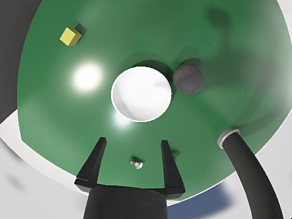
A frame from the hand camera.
the ball located at (188, 79) distance to camera:
16.5 centimeters
the surface at (100, 96) distance to camera:
23.0 centimeters
the bolt located at (137, 163) distance to camera:
33.0 centimeters
